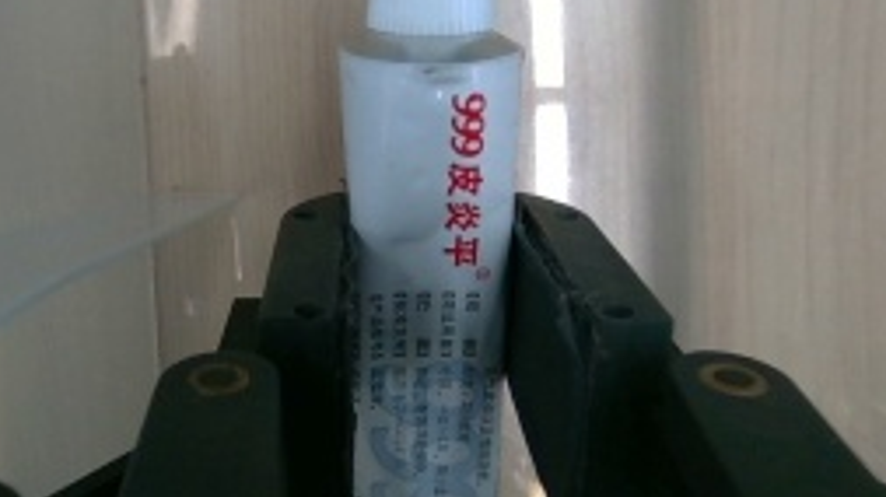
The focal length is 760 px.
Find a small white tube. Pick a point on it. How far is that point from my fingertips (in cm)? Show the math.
Where the fingertips would meet: pixel (423, 253), depth ≈ 11.2 cm
Small white tube: pixel (428, 64), depth ≈ 8.4 cm
Ahead = object depth - fingertip depth = 8.4 - 11.2 = -2.8 cm
Right of the fingertips ≈ -0.2 cm
Down from the fingertips ≈ -2.3 cm
Total distance = √(ahead² + right² + down²) = √((-2.8)² + (-0.2)² + (-2.3)²) = 3.6 cm
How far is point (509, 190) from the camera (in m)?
0.092
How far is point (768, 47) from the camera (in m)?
0.131
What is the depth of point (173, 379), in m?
0.071
